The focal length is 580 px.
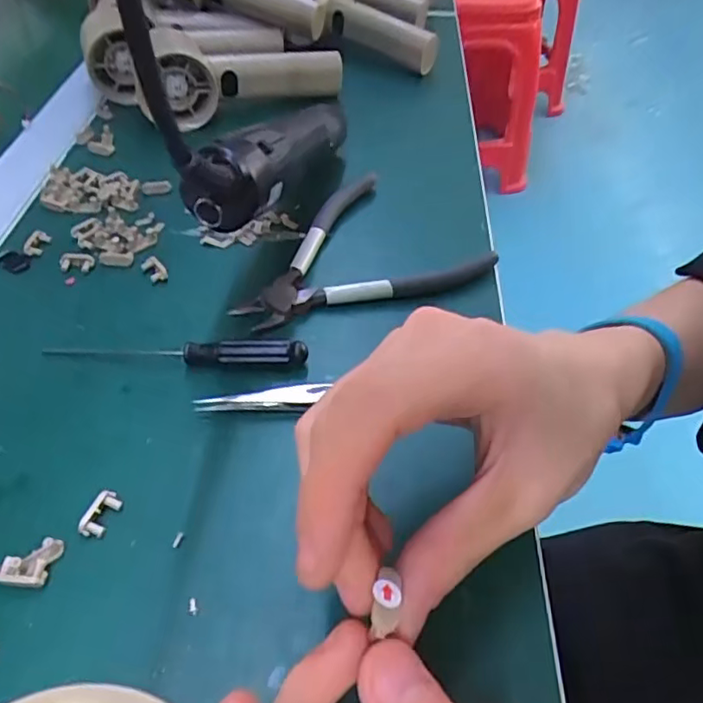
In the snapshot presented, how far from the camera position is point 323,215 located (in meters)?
0.36

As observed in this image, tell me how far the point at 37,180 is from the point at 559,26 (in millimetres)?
1917

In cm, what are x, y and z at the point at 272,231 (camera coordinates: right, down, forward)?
(-5.0, -7.5, 36.4)

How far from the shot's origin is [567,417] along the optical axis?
0.592 feet

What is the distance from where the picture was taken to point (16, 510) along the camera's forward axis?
0.24 metres

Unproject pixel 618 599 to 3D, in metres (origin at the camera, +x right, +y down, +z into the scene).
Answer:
(0.164, 0.152, 0.355)

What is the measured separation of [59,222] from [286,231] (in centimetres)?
13.9

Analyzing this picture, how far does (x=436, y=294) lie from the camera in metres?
0.34

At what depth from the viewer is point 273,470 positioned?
25.7 cm

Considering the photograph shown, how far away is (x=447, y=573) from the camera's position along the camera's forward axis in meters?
0.17

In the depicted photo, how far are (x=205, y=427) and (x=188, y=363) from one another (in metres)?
0.04

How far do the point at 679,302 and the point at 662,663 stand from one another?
202 millimetres

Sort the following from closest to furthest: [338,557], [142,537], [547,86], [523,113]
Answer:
[338,557]
[142,537]
[523,113]
[547,86]

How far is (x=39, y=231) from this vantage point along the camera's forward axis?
348 mm

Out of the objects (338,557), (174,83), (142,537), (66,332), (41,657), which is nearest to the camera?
(338,557)

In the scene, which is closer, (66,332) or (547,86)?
(66,332)

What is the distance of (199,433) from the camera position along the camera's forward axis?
269mm

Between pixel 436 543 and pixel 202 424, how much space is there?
0.467 ft

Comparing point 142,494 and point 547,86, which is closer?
point 142,494

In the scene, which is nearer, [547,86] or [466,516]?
[466,516]

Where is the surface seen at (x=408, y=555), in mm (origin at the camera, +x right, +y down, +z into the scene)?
(16, 59, 168)

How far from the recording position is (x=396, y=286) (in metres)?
0.32
